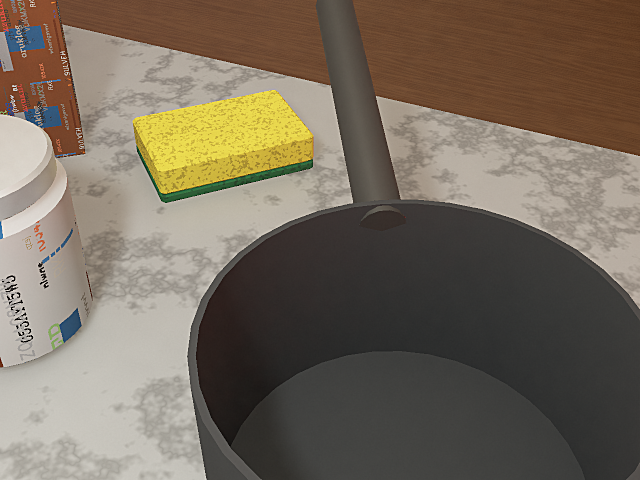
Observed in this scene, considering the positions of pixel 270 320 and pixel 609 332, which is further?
pixel 270 320

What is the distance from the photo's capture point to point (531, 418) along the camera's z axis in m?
0.384

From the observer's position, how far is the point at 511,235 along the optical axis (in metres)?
0.355

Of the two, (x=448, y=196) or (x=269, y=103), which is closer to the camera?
(x=448, y=196)

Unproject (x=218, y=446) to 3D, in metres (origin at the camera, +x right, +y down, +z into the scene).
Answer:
(-0.032, 0.065, 0.259)

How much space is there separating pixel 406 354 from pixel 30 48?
0.973ft

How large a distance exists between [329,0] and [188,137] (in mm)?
131

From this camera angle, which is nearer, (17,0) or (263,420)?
(263,420)

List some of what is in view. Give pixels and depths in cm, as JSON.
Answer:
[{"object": "sponge", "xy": [222, 145], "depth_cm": 52.2}]

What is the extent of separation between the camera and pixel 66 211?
39.1 cm

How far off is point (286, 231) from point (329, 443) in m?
0.100

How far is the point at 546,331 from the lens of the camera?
36.5 cm

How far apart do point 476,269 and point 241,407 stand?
0.406 ft

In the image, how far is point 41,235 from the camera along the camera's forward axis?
37.4 cm

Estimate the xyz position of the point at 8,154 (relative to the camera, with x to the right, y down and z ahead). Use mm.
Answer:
(-142, -39, 375)

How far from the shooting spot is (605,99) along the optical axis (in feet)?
7.310

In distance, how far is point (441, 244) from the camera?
1.222 feet

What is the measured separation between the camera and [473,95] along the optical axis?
2236mm
